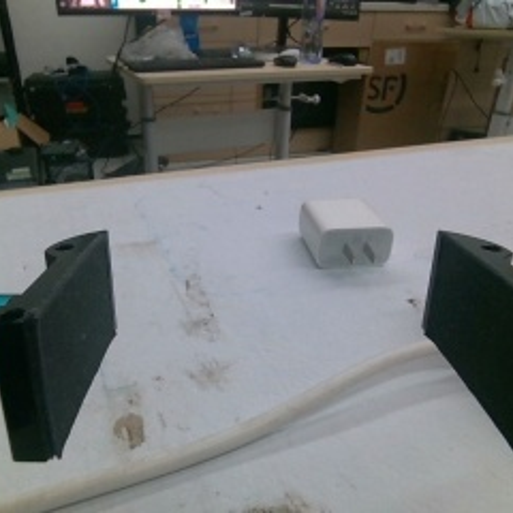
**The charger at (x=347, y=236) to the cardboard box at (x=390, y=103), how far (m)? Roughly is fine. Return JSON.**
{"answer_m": 2.6}

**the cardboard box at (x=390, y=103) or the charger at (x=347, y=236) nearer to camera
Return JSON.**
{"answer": "charger"}

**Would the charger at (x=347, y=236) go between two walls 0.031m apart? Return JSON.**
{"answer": false}

